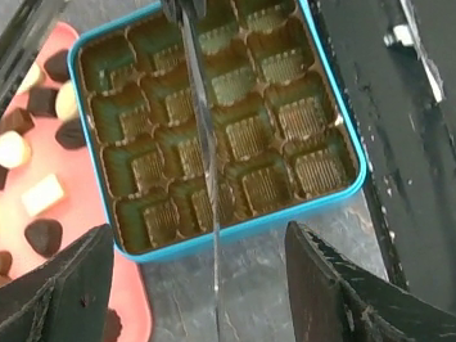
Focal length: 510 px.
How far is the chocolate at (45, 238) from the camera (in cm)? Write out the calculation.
Real size ≈ 2.9 cm
Opposite edges: (26, 238), (61, 238)
Size in the image = 61 − 26 = 35 px
Depth = focal length × real size ÷ size in the image = 510 × 2.9 ÷ 35 = 42.3 cm
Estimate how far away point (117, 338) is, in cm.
40.1
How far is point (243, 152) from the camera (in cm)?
39.4
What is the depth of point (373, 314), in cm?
8.2
